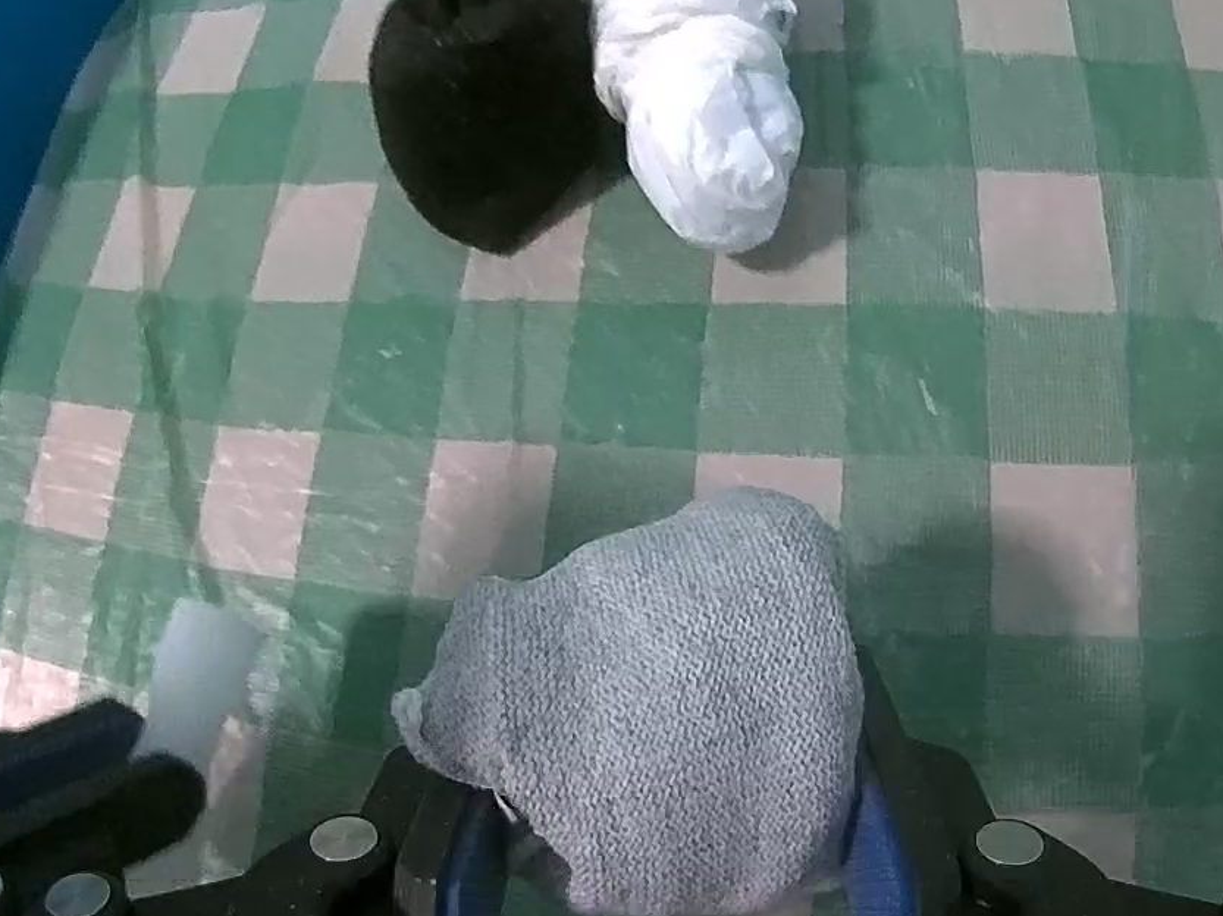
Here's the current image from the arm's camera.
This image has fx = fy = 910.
> Does a 6.3 centimeters opening suffice to grasp the grey towel across its width? Yes or no?
Yes
> Give me the range from the camera to the grey towel. I need it in centimetres.
8.3 centimeters
